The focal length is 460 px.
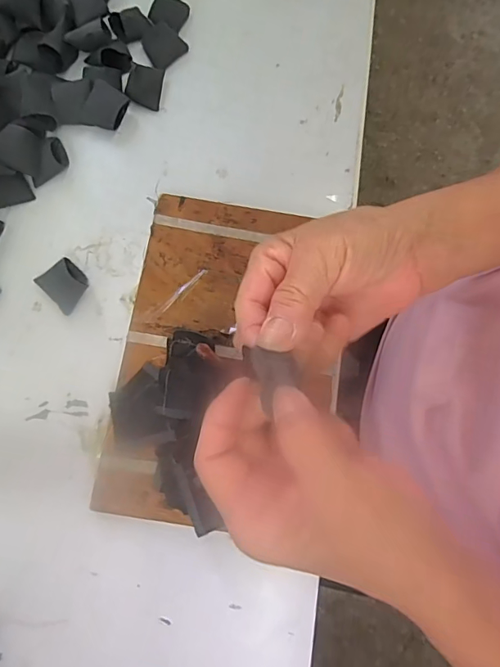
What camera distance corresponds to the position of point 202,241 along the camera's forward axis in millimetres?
405

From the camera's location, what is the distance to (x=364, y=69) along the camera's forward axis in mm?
452

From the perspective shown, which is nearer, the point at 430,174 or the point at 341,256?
the point at 341,256

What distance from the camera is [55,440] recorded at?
15.38 inches

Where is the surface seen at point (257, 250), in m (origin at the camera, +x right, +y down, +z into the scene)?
(0.004, -0.047, 0.240)

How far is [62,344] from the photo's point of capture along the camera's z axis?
0.401 m

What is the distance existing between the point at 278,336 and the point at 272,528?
7.8cm

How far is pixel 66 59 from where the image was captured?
1.352 ft

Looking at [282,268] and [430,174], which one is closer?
[282,268]

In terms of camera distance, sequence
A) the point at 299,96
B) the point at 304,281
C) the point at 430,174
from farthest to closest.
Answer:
1. the point at 430,174
2. the point at 299,96
3. the point at 304,281

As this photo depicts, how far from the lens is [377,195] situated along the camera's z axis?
4.033ft

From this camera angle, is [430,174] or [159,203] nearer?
[159,203]

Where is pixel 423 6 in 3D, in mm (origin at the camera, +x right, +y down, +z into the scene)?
(529, -1012, 1305)

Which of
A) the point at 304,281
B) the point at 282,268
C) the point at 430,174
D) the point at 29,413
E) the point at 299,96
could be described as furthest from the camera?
the point at 430,174

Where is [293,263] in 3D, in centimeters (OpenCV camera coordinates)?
(2.0, -3.6, 21.7)

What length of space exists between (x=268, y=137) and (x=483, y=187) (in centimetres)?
23.9

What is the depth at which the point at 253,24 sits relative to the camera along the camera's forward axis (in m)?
0.453

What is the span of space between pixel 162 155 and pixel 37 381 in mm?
237

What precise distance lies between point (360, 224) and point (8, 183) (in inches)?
13.38

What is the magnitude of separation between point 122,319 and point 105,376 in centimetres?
5.1

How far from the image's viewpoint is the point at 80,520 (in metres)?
0.386

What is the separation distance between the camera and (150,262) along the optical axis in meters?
0.400

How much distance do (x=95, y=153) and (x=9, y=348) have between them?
19.8cm
